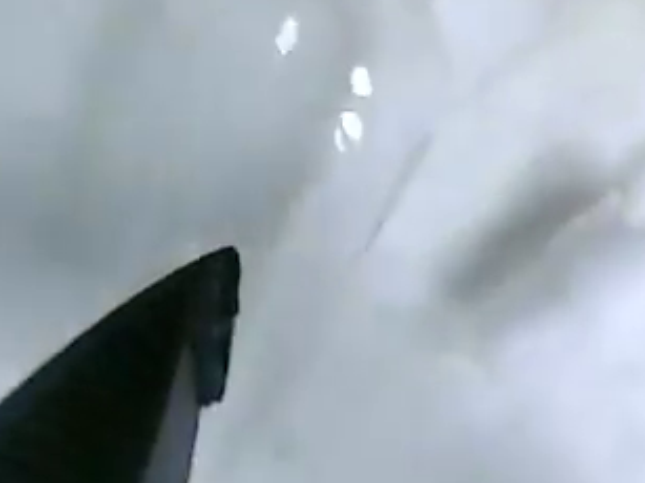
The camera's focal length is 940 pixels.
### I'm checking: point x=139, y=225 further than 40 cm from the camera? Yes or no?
No.

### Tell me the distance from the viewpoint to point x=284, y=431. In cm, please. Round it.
Maybe 21 cm.

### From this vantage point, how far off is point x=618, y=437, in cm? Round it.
Roughly 22 cm from the viewpoint.

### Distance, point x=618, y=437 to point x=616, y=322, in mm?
~32 mm

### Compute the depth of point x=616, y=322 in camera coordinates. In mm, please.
Somewhere near 200 mm.

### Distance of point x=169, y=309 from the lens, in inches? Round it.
Approximately 5 in.

